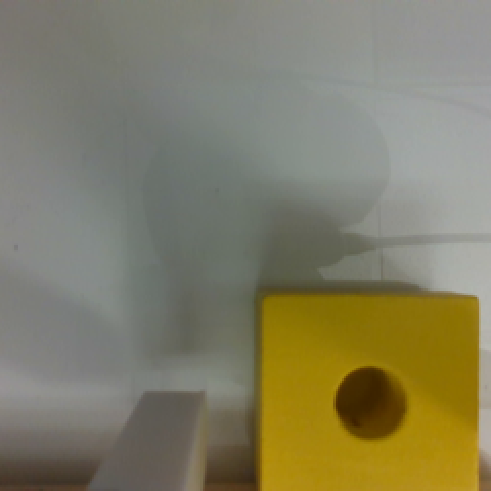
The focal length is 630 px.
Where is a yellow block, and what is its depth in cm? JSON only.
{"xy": [369, 377], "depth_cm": 16.4}
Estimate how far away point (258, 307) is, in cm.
15.3
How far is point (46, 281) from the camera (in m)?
0.171
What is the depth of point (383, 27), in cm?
17.4
